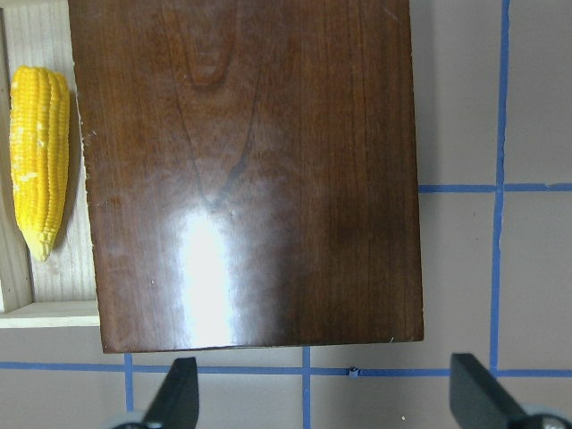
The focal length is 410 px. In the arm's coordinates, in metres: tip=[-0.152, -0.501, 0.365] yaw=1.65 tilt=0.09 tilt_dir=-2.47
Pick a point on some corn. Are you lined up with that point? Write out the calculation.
Corn: at (38, 91)
Spot straight below the gripper: (316, 281)
Offset right in the picture ~ -0.245 m
Offset up in the picture ~ 0.166 m
Picture right, in the arm's axes = (cos(yaw), sin(yaw)) = (cos(1.65), sin(1.65)) = (-0.079, 0.997)
Picture up, in the arm's axes = (-sin(yaw), cos(yaw)) = (-0.997, -0.079)
Move = offset right * picture right + offset up * picture up = -0.245 * (-0.079, 0.997) + 0.166 * (-0.997, -0.079) = (-0.146, -0.257) m
New position = tip + move = (-0.152, -0.501) + (-0.146, -0.257) = (-0.298, -0.758) m
Distance to move = sqrt((-0.146)**2 + (-0.257)**2) = 0.296 m
Lined up (within 0.02 m)? 0.296 >= 0.02, so no
